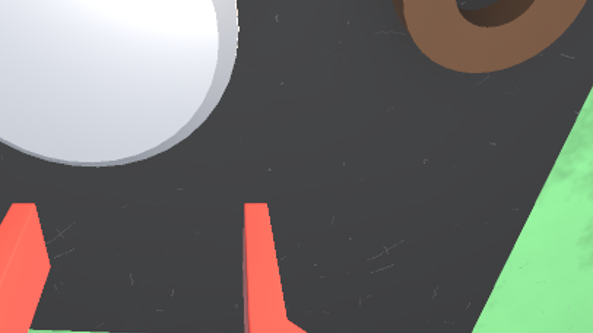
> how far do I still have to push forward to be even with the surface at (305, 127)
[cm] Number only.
12.3
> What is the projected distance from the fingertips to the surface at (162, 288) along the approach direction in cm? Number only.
12.0
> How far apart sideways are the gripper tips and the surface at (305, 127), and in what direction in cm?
right 5.7
